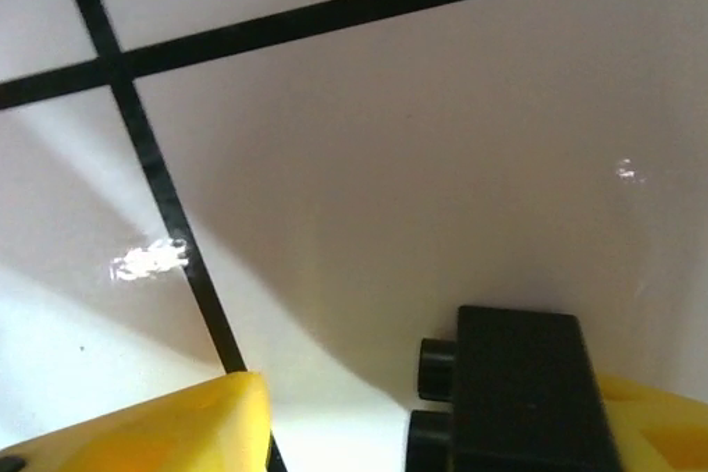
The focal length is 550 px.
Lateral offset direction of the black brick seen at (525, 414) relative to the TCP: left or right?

Right

